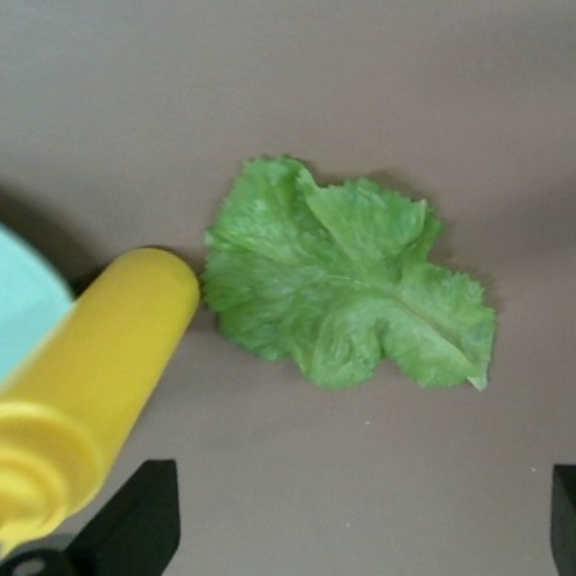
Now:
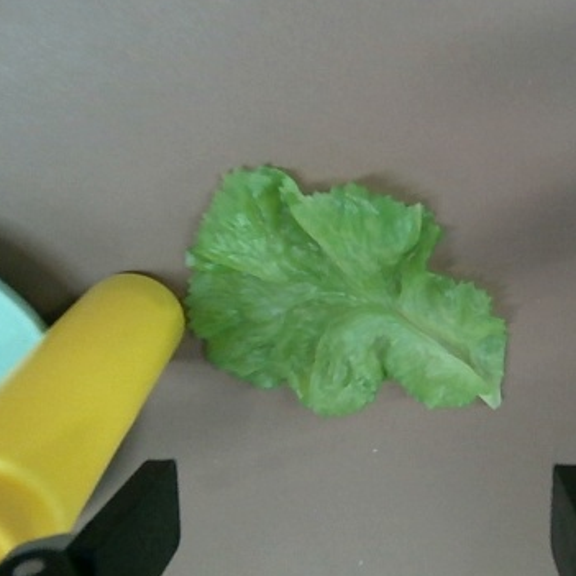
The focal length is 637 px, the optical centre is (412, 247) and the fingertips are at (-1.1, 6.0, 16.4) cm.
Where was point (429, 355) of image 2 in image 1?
[423, 338]
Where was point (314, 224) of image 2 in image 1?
[327, 213]
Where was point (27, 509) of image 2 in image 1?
[74, 453]
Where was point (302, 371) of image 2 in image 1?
[306, 347]
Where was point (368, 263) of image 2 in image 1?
[373, 251]
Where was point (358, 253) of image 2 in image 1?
[365, 242]
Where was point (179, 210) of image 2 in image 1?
[201, 193]
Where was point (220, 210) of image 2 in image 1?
[240, 196]
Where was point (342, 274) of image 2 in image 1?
[349, 260]
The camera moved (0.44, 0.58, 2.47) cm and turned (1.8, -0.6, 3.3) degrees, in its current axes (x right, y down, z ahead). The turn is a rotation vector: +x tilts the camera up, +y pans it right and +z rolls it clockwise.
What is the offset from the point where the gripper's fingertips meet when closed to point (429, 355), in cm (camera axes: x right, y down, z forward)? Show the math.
Same point in image 1: (423, 338)
Lens distortion: small
With the camera's turn undone = (423, 338) rotated by (-1.8, 0.6, -3.3) degrees = (436, 358)
Disparity in x = 436 - 429 = 7 px, too small to triangulate
Depth by eye ≈ 30.3 cm
Right of the camera = (x - centre x) × depth / focal length = (429 - 412) × 30.3 / 637 = 0.8 cm
Down from the camera = (y - centre y) × depth / focal length = (355 - 247) × 30.3 / 637 = 5.1 cm
From the fingertips = (right, down, depth) - fingertips = (0.8, 5.1, 30.3) - (-1.1, 6.0, 16.4) = (1.9, -0.9, 13.9) cm
Is that point where the fingertips would close? no
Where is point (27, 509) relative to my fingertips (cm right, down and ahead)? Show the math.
Same point in image 1: (74, 453)
Lens distortion: small
With the camera's turn undone = (74, 453) rotated by (-1.8, 0.6, -3.3) degrees = (92, 493)
Disparity in x = 92 - 27 = 65 px
Pixels from centre = 92 - 412 = -320 px
Depth = (focal length × move right - pixels from centre × move ahead) / disparity = (637 × 0.44 - (-320) × 2.47) / 65 = (280.28 - (-790.4)) / 65 = 1070.68 / 65 = 16.5 cm
Right of the camera ≈ -10.1 cm
Down from the camera ≈ 6.9 cm
From the fingertips = (right, down, depth) - fingertips = (-10.1, 6.9, 16.5) - (-1.1, 6.0, 16.4) = (-9.0, 0.9, 0.1) cm
Is that point where the fingertips would close? no
